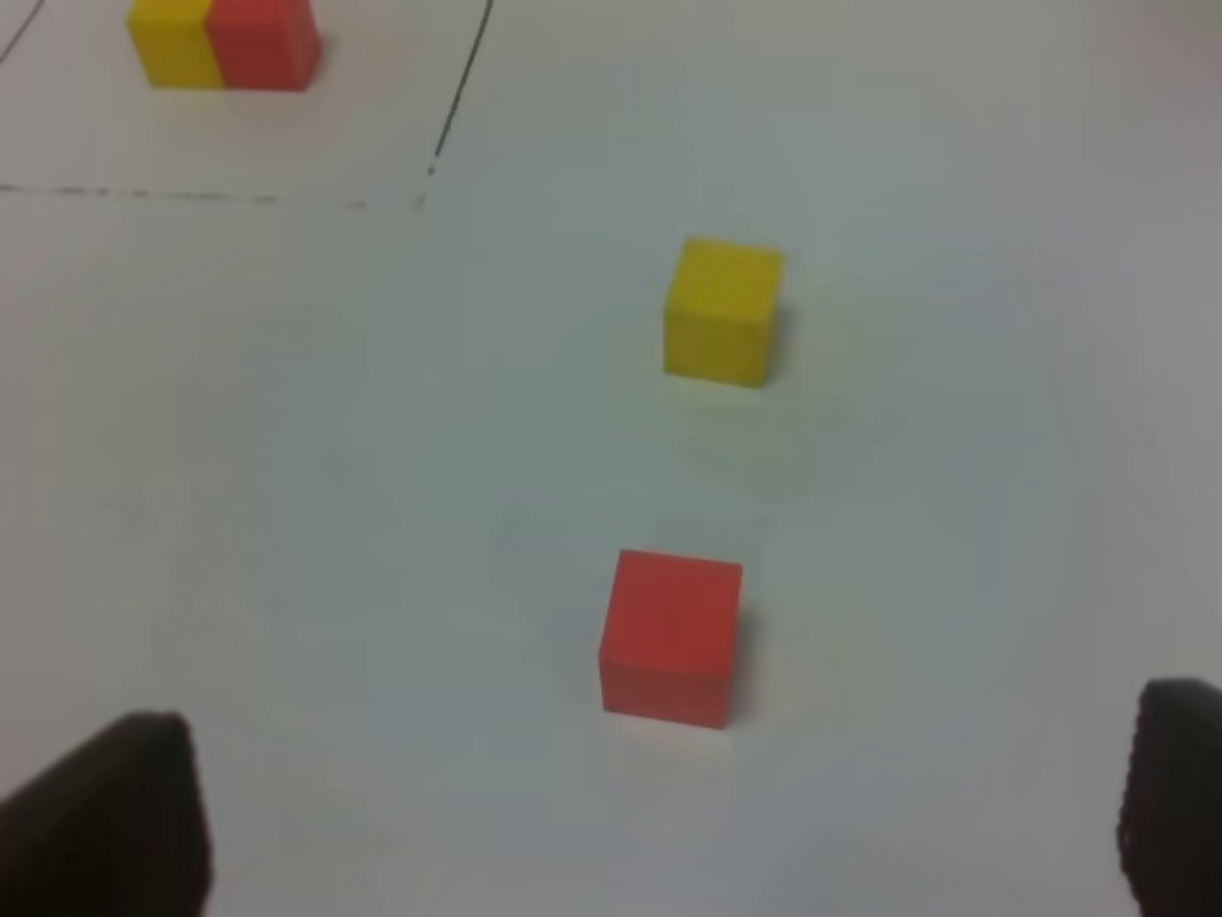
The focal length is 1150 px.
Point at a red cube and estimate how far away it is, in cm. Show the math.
Position in the image: (669, 637)
Edges: (660, 718), (680, 557)
Size in the image = sqrt((680 - 660)^2 + (718 - 557)^2) = 162 px
Actual size ≈ 5.2 cm
Depth = focal length * actual size / size in the image = 1150 * 5.2 / 162 = 36.9 cm
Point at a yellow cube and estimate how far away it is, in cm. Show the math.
Position in the image: (724, 312)
Edges: (711, 381), (731, 243)
Size in the image = sqrt((731 - 711)^2 + (381 - 243)^2) = 139 px
Actual size ≈ 5.5 cm
Depth = focal length * actual size / size in the image = 1150 * 5.5 / 139 = 45.5 cm
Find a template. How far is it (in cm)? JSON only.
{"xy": [222, 42], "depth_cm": 57.2}
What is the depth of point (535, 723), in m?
0.38
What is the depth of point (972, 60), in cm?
60.4
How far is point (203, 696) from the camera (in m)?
0.39
